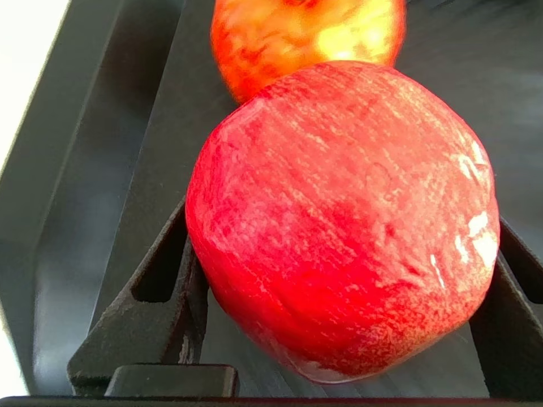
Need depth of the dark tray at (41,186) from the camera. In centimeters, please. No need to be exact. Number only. 16
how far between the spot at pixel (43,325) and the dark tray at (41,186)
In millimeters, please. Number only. 59
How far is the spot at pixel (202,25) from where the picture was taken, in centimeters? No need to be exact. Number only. 22
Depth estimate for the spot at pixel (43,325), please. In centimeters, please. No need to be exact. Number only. 16
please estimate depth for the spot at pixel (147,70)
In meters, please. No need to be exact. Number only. 0.20
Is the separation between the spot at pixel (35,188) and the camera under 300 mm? Yes
